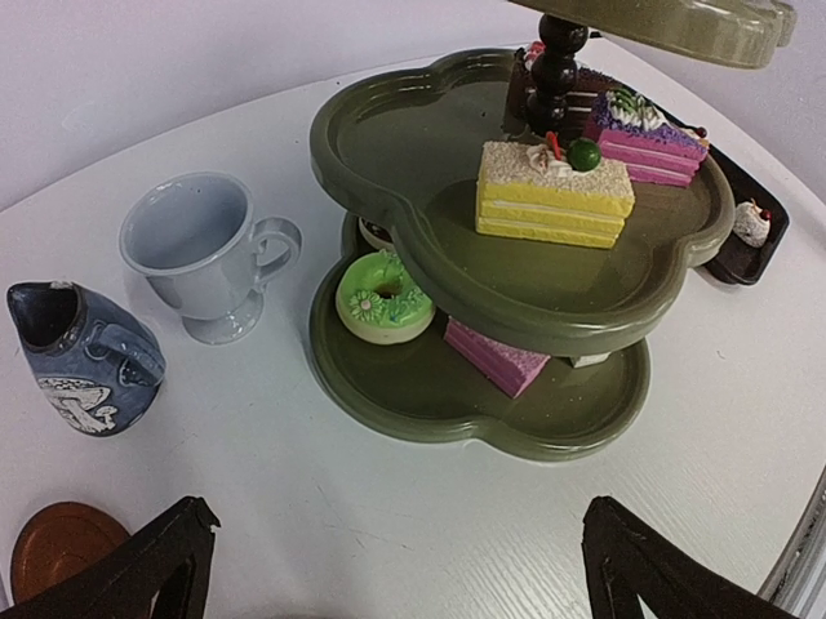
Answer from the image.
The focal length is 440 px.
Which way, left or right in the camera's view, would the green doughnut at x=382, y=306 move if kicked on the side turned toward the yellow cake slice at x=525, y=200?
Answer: Left.
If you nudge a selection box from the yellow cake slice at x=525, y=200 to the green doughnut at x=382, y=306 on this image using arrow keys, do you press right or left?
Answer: Left.
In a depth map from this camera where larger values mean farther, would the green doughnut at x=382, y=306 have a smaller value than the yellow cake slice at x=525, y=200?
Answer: No.
